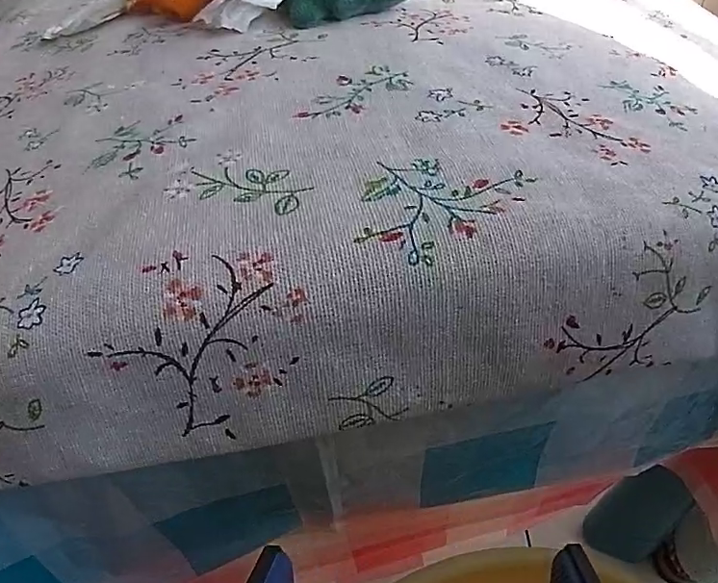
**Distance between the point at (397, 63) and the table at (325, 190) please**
roughly 3.8 in

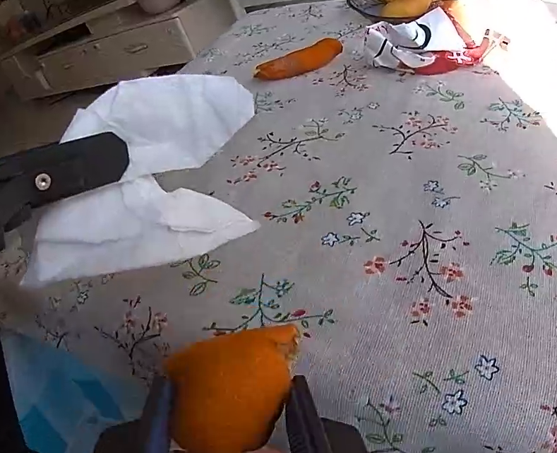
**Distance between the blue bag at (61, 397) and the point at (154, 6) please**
roughly 58.5 in

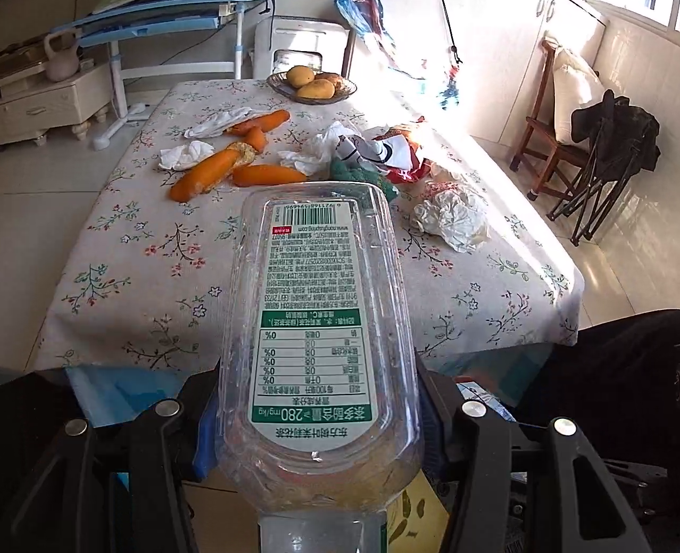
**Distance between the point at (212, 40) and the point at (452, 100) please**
roughly 42.5 in

